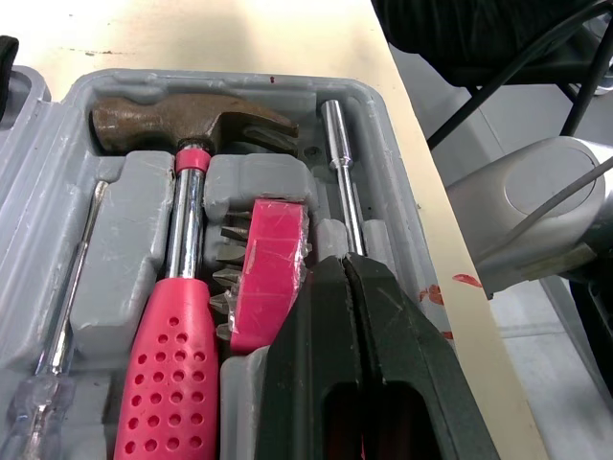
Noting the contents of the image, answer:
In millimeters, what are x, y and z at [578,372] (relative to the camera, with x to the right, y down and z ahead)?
(642, 335, 889)

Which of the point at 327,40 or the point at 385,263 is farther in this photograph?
the point at 327,40

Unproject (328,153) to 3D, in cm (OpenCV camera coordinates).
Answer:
(0.7, -2.9, 13.9)

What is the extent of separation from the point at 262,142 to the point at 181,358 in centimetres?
8.1

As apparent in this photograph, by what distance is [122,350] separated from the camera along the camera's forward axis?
9.6 centimetres

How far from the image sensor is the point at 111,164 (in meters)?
0.127

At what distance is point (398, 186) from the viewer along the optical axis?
0.127 meters

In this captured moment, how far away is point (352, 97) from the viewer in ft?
0.494

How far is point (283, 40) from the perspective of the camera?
201mm

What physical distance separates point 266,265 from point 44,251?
0.203 ft

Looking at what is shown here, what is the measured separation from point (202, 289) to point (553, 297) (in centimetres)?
112.6

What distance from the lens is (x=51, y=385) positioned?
3.48 inches

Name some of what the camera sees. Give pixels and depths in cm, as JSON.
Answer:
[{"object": "hammer", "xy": [182, 125], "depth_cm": 13.3}, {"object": "tool case", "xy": [119, 279], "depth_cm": 10.2}, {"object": "driver shaft", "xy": [339, 162], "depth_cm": 13.4}]

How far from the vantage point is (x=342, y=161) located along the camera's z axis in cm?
13.5

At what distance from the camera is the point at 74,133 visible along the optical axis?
0.128 meters

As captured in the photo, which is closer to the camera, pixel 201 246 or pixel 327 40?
pixel 201 246

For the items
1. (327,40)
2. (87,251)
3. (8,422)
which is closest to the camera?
(8,422)
